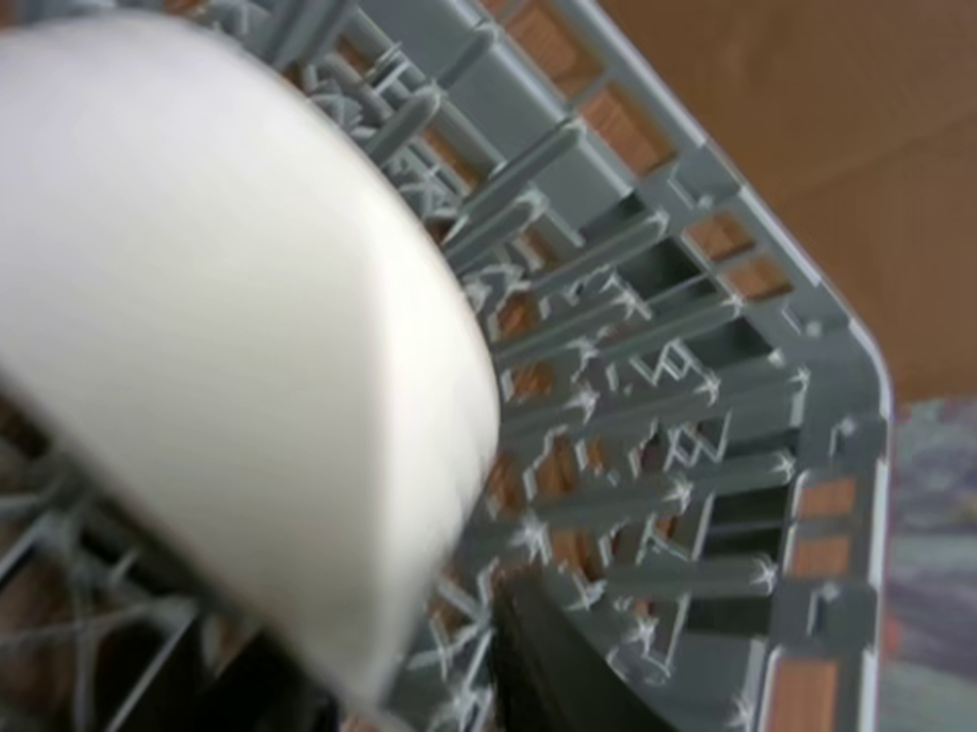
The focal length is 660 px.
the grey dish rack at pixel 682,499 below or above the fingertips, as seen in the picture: above
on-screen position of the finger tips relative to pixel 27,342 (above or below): below
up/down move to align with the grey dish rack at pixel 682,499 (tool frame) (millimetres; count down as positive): +70
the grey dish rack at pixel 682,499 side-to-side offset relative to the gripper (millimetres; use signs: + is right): +93
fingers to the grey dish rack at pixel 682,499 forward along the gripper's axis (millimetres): 121
